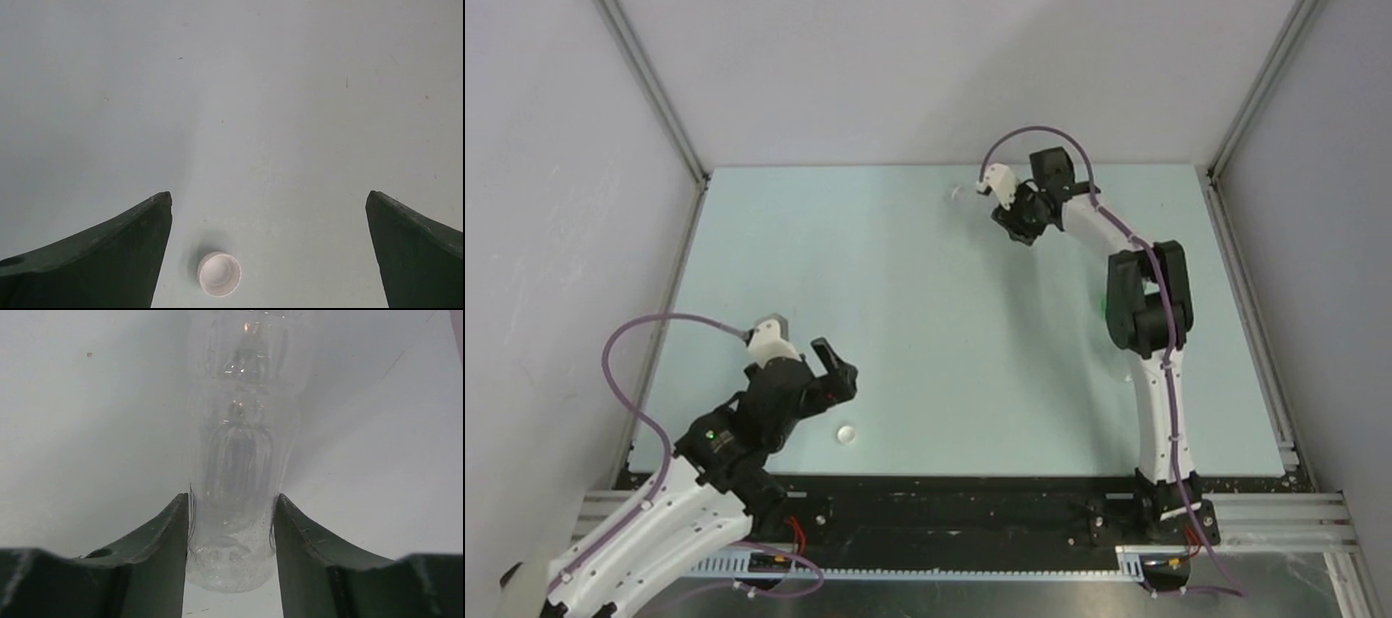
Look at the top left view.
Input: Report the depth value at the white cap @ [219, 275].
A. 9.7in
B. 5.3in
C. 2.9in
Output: A
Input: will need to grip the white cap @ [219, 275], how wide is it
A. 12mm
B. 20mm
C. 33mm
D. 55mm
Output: C
